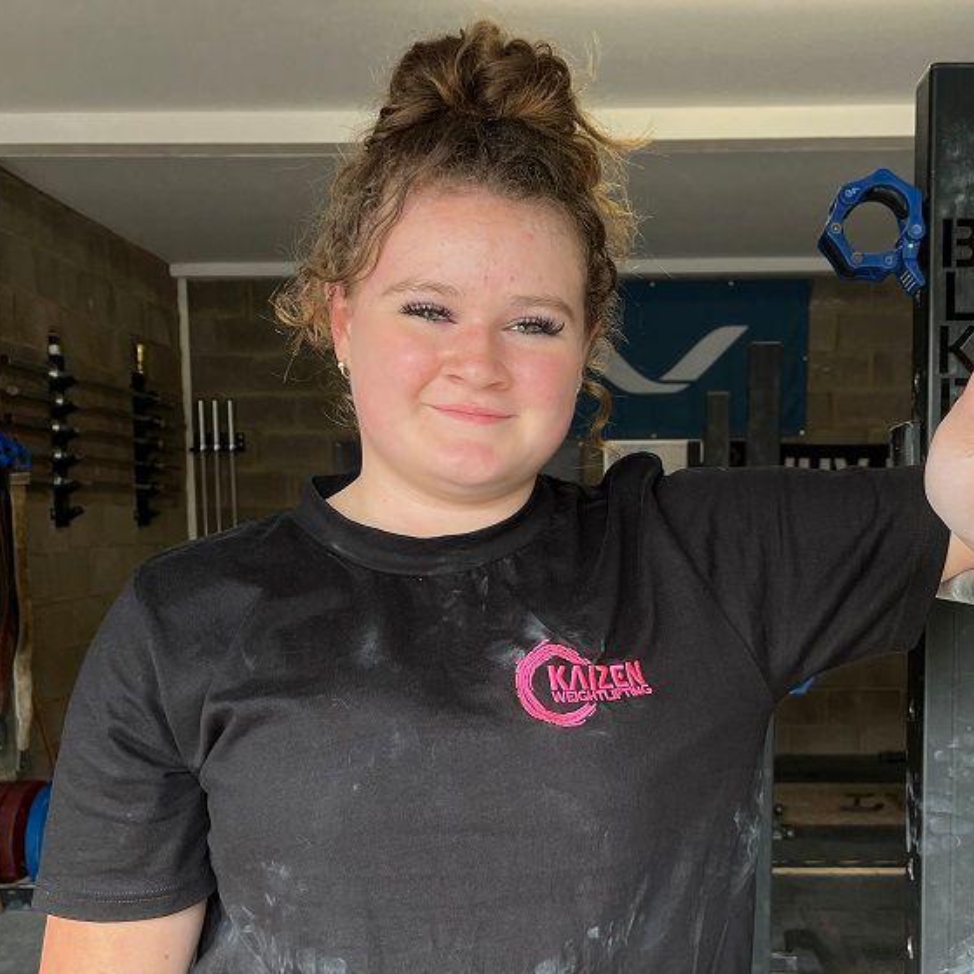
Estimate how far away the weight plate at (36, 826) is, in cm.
331.1
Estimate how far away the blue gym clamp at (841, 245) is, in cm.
123.5
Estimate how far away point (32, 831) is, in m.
3.314
